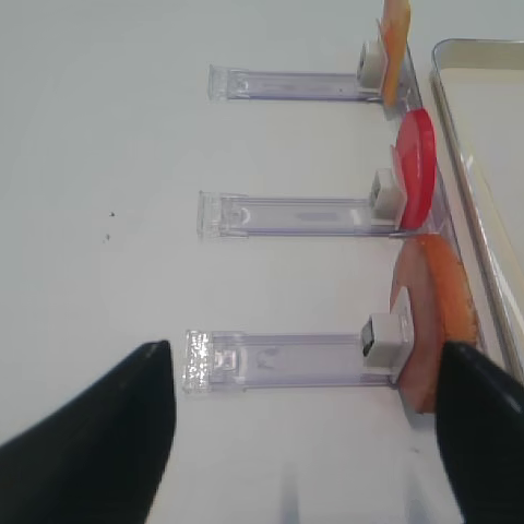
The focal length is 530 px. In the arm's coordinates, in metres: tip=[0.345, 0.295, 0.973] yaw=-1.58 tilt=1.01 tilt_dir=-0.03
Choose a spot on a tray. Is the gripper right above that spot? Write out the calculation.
Tray: at (465, 207)
Where the gripper would land: (294, 521)
Gap right in the image ≈ 0.133 m
Gap up in the image ≈ 0.215 m
Image right, in the arm's axes = (cos(yaw), sin(yaw)) = (cos(-1.58), sin(-1.58)) = (-0.009, -1.000)
Image up, in the arm's axes = (-sin(yaw), cos(yaw)) = (1.000, -0.009)
Move = gap right · image right + gap up · image up = 0.133 · (-0.009, -1.000) + 0.215 · (1.000, -0.009) = (0.214, -0.135) m
New position = tip + move = (0.345, 0.295) + (0.214, -0.135) = (0.559, 0.160) m
Length of the move = √(0.214² + (-0.135)²) = 0.253 m
Lined up (within 0.02 m)? 0.253 ≥ 0.02, so no
